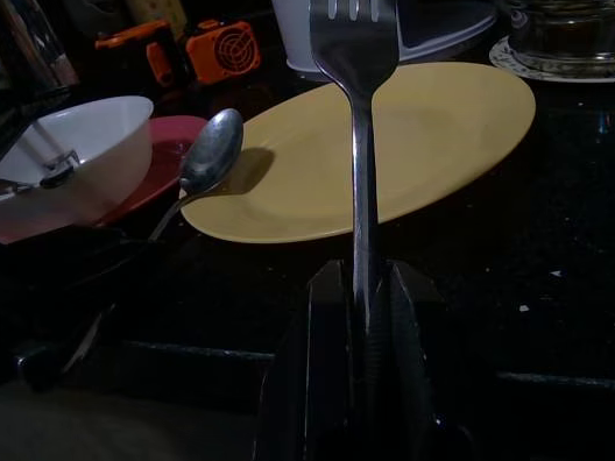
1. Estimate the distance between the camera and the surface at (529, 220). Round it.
Around 20 centimeters.
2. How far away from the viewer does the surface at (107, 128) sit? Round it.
I'd estimate 37 centimeters.
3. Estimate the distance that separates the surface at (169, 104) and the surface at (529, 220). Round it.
46 centimeters
